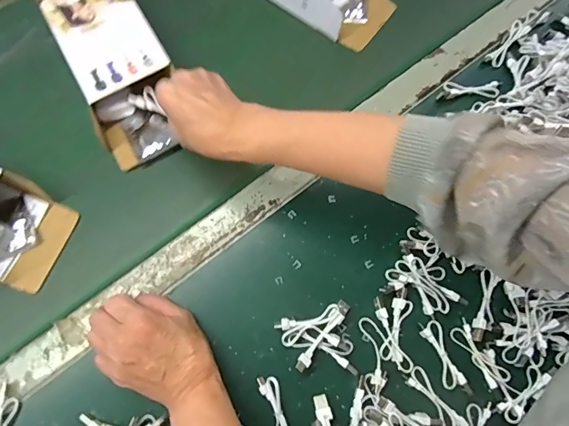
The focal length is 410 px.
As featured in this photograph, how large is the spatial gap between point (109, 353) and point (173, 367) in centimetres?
5.8

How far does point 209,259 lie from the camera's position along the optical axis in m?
0.435

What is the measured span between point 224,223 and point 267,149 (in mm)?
122

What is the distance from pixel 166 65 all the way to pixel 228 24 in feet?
0.599

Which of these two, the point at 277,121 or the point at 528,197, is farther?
the point at 277,121

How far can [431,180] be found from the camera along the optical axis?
308mm

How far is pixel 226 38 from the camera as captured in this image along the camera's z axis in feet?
1.977

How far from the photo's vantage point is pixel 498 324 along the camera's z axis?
41.6cm

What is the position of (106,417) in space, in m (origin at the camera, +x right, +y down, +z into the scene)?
(-0.168, 0.193, 0.387)

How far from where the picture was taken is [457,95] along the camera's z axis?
0.492 metres

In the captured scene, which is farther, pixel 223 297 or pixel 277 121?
pixel 223 297

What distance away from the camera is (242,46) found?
1.988 ft

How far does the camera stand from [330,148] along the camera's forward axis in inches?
13.62

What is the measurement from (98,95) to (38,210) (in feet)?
0.466

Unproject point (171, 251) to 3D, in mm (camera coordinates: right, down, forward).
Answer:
(-120, 42, 439)

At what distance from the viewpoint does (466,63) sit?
0.514 metres

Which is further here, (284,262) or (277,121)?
(284,262)

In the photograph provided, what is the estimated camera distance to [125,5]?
1.548 ft

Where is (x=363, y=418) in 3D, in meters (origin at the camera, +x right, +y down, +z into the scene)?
(0.073, 0.189, 0.379)

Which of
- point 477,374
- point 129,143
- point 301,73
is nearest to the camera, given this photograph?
point 477,374

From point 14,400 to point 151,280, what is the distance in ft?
0.520

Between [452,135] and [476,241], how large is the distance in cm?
8.3

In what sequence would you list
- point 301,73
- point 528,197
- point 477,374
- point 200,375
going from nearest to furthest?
point 528,197 < point 200,375 < point 477,374 < point 301,73
